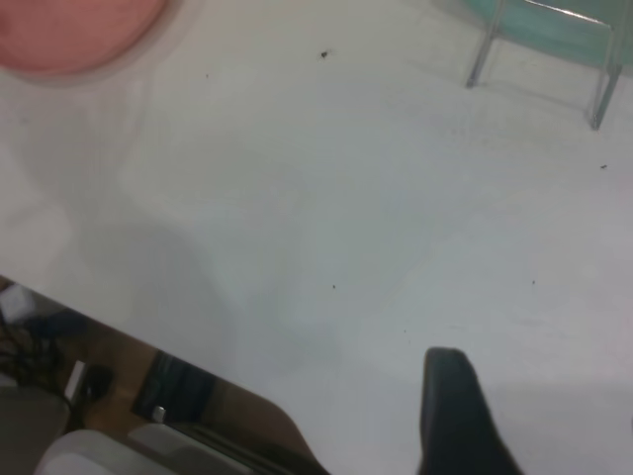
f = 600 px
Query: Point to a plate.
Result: (69, 35)
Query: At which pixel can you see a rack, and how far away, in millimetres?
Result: (544, 49), 411 millimeters
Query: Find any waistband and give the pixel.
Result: waistband not visible
